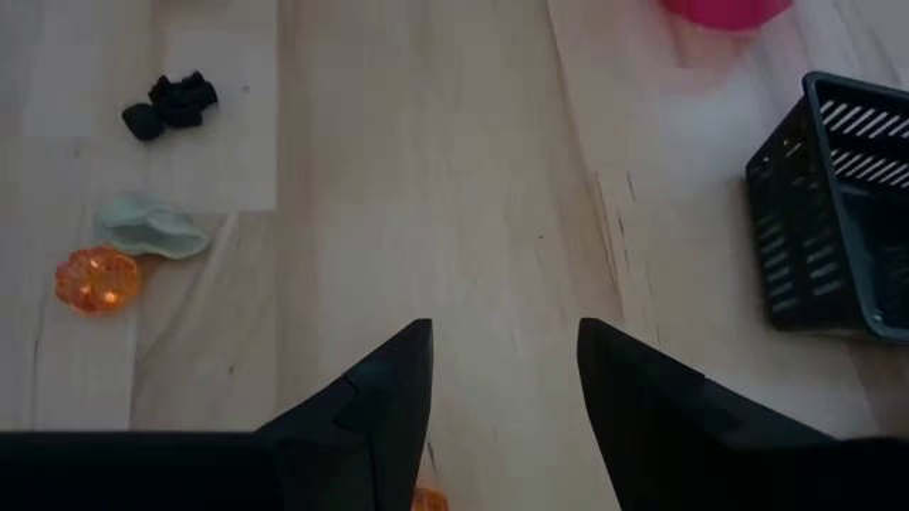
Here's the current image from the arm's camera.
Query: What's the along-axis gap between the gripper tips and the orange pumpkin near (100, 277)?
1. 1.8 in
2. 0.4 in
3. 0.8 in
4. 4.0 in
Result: 1. 1.8 in
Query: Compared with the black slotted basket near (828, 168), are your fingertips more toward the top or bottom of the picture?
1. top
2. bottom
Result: 2. bottom
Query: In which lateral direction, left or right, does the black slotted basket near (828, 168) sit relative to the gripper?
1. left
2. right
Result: 2. right
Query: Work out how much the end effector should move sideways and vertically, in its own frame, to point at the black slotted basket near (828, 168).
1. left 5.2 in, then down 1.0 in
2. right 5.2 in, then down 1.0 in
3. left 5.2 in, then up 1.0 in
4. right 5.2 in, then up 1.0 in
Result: 4. right 5.2 in, then up 1.0 in
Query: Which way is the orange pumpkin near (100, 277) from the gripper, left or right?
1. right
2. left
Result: 2. left
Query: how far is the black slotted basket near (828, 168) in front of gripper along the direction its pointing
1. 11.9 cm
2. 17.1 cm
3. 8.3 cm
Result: 3. 8.3 cm
